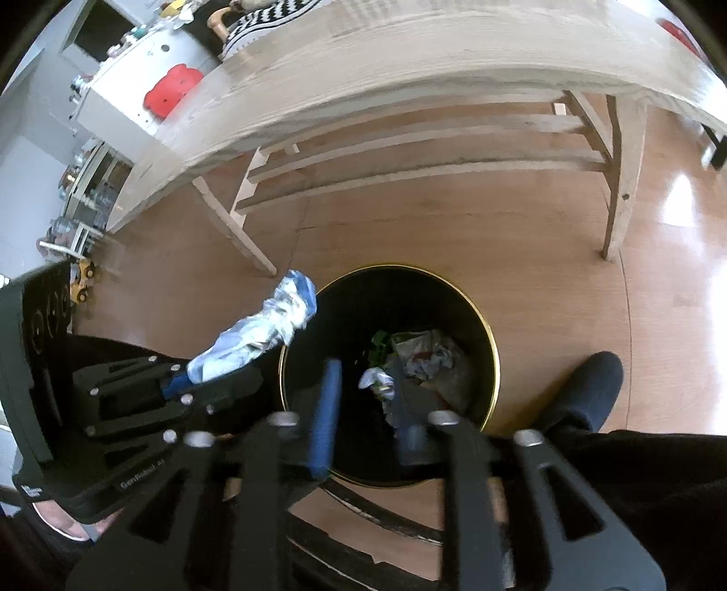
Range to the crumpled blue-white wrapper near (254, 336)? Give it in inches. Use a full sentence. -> The z-distance from the camera to the crumpled blue-white wrapper near (254, 336) is 6.1 inches.
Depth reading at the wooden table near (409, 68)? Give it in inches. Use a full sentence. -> From where the picture was taken, the wooden table near (409, 68) is about 5.2 inches away.
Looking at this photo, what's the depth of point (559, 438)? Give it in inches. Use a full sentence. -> The depth of point (559, 438) is 10.6 inches.
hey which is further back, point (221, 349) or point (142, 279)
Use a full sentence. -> Comparing how far point (221, 349) and point (142, 279) are from the camera, the farther is point (142, 279).
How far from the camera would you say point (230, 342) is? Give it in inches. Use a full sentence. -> Measured from the camera, point (230, 342) is 5.8 inches away.
